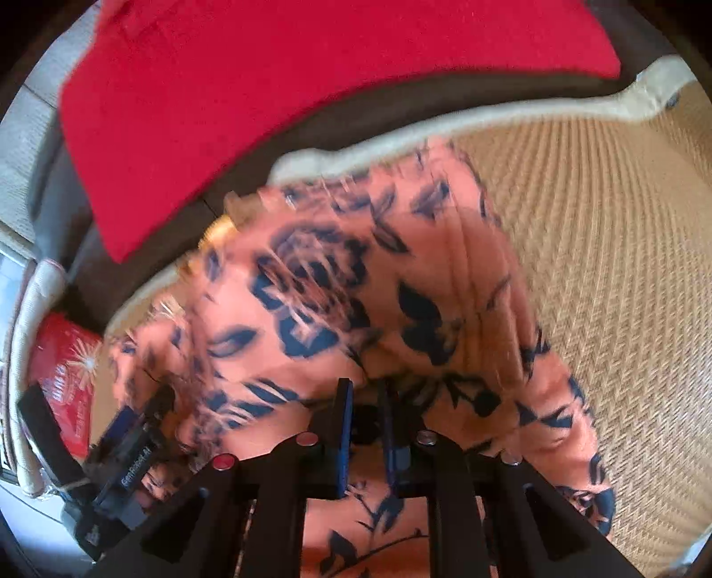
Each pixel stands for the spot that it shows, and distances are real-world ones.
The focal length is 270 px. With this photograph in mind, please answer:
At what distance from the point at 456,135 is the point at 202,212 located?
36.5 centimetres

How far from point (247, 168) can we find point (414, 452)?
371 millimetres

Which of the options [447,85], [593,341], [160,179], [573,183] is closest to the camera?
[593,341]

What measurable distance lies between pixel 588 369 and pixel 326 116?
1.168 feet

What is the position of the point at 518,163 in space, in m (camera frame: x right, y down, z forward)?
(0.150, -0.140, 0.196)

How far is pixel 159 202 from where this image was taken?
32.4 cm

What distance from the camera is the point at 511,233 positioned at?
178mm

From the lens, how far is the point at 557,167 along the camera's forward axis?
0.178 m

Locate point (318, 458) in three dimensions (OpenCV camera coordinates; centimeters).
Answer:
(-1.2, 4.3, 7.2)

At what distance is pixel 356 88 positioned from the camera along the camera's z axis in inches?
9.42

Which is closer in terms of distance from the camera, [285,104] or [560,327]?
[560,327]

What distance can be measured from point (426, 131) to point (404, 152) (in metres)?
0.047

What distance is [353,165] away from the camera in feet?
0.907

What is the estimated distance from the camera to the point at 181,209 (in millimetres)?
339

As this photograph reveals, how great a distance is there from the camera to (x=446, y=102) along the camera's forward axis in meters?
0.243

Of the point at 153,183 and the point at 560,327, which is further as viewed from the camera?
the point at 153,183

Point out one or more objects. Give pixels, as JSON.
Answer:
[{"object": "mat", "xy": [623, 267]}]

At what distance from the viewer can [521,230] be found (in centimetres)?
17.5
